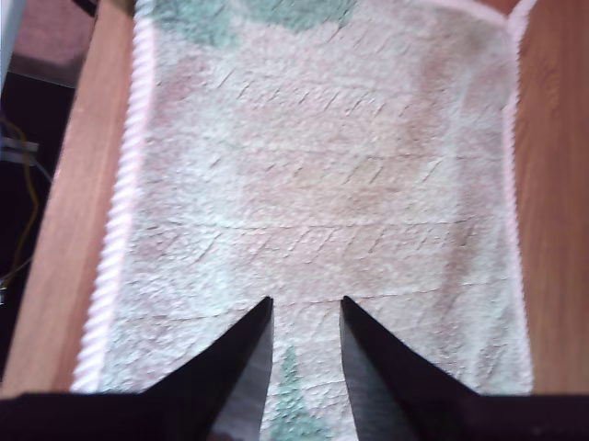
Input: Looking at this photo, what's the depth of the towel located at 322,165? Report lengths in cm. Tell me briefly.
Output: It's roughly 24.0 cm from the lens.
Input: which one is more distant point 382,51 or point 66,50
Tell me briefly.
Output: Point 66,50 is more distant.
Input: What depth does the camera see point 190,391 at? Report lengths in cm. Tell me briefly.
Output: 7.7 cm, roughly.
Input: Estimate how far from the lens point 98,365 is. Report lengths in cm. Tell me briefly.
Output: Maybe 18.3 cm.
Input: How far is point 35,107 from me, looking through this camera? Report lengths in cm. Tell me briefly.
Output: I'd say 67.5 cm.
Input: Which lies at a shorter distance from the camera: point 342,141 or point 7,197? Tell me briefly.
Output: Closer: point 342,141
Input: I need the actual distance from the towel located at 322,165 to point 7,197, not the on-screen one. Report lengths in cm. Tell me briefly.
Output: They're about 61.5 cm apart.
